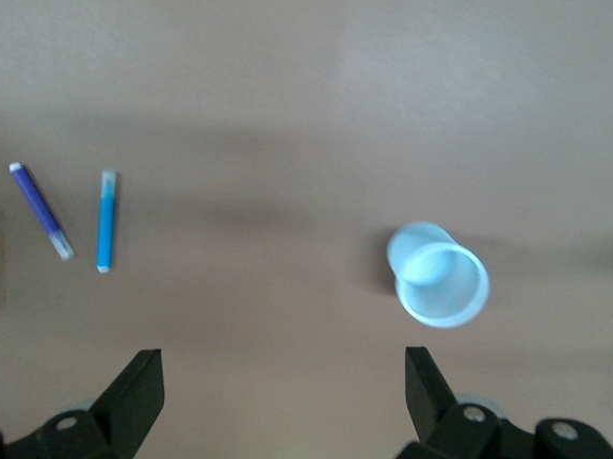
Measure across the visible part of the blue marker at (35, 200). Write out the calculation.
Actual span ≈ 13.5 cm
Endpoints: (13, 163), (69, 257)
Span in pixels = √((69 − 13)² + (257 − 163)²) = 109 px
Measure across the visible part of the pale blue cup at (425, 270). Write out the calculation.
Actual span ≈ 13.1 cm
Endpoints: (389, 242), (478, 313)
Span in pixels = √((478 − 389)² + (313 − 242)²) = 114 px
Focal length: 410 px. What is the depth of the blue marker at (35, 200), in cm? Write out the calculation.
Depth = focal length × actual span ÷ span in pixels = 410 × 13.5 ÷ 109 = 50.8 cm
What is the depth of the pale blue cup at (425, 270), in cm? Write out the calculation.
Depth = focal length × actual span ÷ span in pixels = 410 × 13.1 ÷ 114 = 47.1 cm
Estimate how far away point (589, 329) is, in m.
0.52
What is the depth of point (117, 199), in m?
0.52
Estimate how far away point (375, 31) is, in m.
0.45
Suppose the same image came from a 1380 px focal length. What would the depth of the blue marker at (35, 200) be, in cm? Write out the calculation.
Depth = focal length × actual span ÷ span in pixels = 1380 × 13.5 ÷ 109 = 170.9 cm
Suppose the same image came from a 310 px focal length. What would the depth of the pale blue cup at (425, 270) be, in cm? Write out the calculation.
Depth = focal length × actual span ÷ span in pixels = 310 × 13.1 ÷ 114 = 35.6 cm
